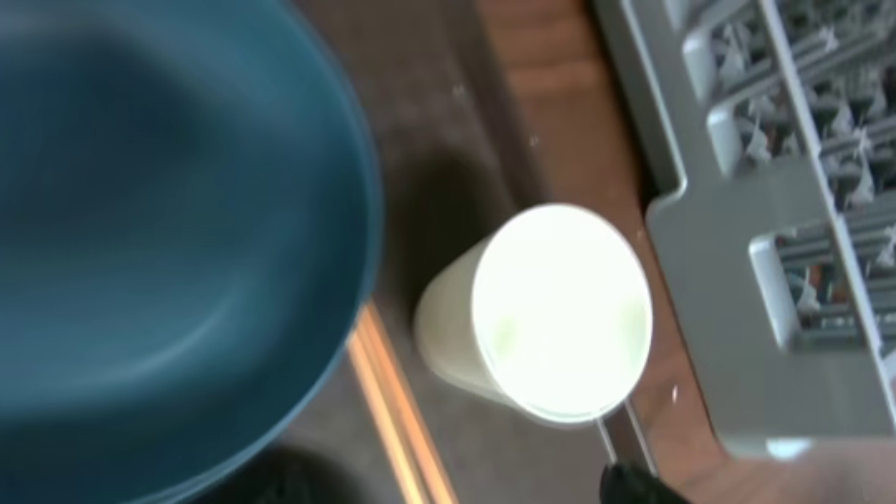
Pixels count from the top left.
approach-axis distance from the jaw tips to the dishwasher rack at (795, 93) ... 18.4 centimeters
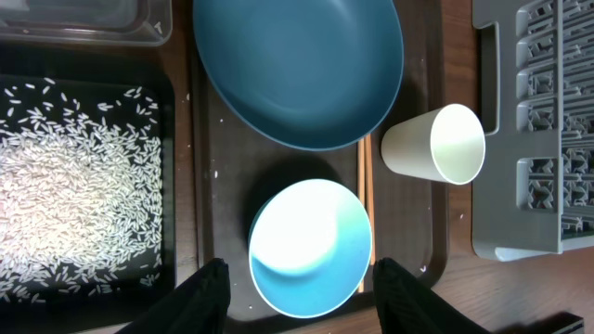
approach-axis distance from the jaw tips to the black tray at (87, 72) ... 15.5 centimeters
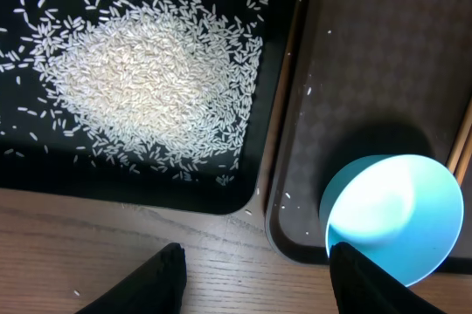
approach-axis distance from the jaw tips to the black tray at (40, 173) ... 11.3 centimeters
